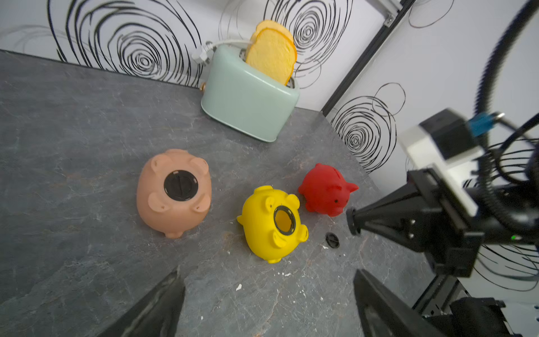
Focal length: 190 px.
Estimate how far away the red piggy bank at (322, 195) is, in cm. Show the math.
Physical size ≈ 11.3 cm
Opposite edges: (311, 212), (339, 171)
Apparent size = √((339 - 311)² + (212 - 171)²) = 50 px
Distance = focal length × physical size / apparent size = 190 × 11.3 / 50 = 42.9 cm
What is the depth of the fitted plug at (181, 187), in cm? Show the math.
Physical size ≈ 4.3 cm
Opposite edges: (181, 170), (181, 201)
Apparent size = 201 - 170 = 31 px
Distance = focal length × physical size / apparent size = 190 × 4.3 / 31 = 26.4 cm
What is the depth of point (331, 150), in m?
0.728
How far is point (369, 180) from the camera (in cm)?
72.4
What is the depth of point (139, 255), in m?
0.273
